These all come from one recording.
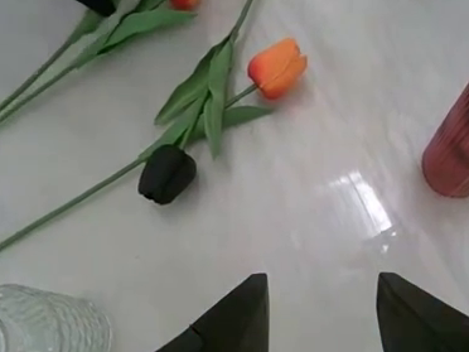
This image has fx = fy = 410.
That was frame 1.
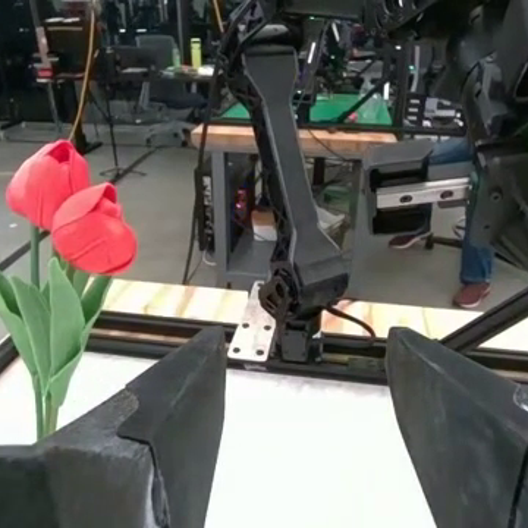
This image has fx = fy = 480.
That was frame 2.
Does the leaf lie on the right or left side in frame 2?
left

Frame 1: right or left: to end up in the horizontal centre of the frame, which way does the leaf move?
right

